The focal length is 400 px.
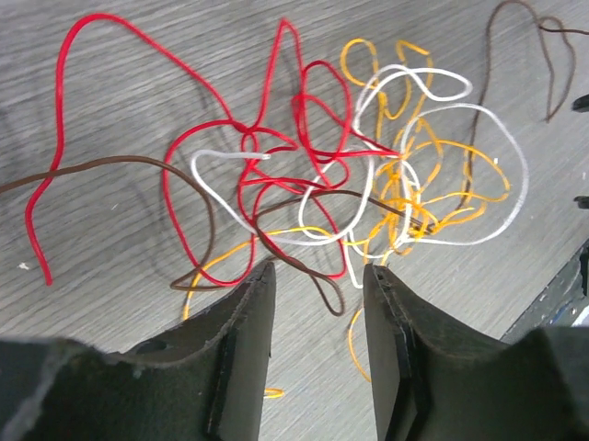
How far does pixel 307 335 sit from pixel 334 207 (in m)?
0.079

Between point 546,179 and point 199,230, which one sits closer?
point 199,230

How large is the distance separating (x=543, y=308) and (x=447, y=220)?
24.0cm

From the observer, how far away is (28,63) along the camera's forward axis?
0.459 ft

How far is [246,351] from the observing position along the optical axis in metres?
0.087

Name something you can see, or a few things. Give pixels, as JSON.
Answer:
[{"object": "cables", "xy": [350, 192]}]

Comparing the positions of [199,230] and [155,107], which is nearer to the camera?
[155,107]

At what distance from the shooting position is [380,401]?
0.328 feet

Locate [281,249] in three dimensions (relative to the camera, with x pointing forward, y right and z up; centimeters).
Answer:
(21.2, -0.6, -1.5)

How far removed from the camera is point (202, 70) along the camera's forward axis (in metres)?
0.170

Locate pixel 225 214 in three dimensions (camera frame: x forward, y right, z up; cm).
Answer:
(19.1, -3.2, 0.3)

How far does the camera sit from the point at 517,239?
356mm

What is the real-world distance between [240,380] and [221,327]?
0.012 m

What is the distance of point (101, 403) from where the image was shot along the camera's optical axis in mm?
38

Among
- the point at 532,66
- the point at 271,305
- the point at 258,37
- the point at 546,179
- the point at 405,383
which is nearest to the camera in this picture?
the point at 405,383

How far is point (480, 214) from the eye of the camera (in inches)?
12.23

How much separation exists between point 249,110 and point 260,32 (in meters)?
0.034

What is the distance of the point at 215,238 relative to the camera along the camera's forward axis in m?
0.191
